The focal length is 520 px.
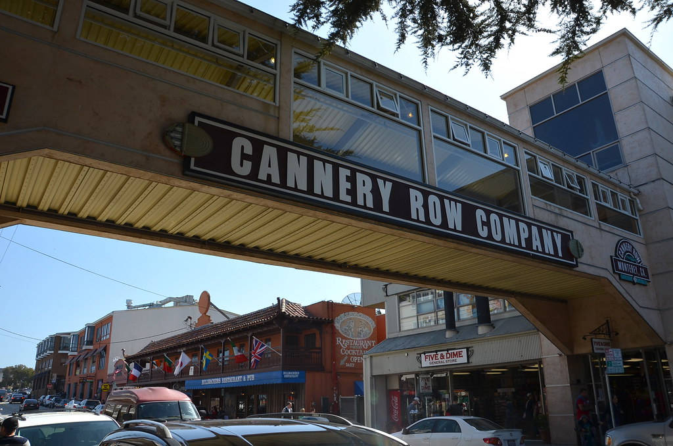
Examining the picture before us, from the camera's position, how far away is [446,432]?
42.7 ft

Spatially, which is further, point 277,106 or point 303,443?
point 277,106

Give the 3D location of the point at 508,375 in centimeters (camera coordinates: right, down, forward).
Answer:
(682, 603, 2070)

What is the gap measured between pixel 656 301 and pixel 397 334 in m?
11.8

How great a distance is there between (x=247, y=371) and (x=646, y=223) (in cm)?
2265

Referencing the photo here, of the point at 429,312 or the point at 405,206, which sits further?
the point at 429,312

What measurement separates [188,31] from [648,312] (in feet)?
50.3

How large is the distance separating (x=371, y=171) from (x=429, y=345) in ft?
47.7

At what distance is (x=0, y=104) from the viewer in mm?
5855

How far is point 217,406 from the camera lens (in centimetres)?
3762

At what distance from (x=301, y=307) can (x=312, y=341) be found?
225cm

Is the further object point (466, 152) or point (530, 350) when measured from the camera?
point (530, 350)

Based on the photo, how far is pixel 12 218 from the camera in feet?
25.7

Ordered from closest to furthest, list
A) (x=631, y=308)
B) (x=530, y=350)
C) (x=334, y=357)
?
(x=631, y=308), (x=530, y=350), (x=334, y=357)

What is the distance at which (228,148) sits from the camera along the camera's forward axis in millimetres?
7637

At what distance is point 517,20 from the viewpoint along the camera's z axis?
23.3 ft

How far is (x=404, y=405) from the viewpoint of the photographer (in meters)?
23.7

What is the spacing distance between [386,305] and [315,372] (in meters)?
6.01

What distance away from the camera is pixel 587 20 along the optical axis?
22.1 feet

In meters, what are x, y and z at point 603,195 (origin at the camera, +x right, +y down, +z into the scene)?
(8.23, -0.84, 16.12)

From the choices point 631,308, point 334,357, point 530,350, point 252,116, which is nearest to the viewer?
point 252,116

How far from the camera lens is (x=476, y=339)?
20.2 m

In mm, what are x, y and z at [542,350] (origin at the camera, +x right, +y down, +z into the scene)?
(7061, 4381, 17891)
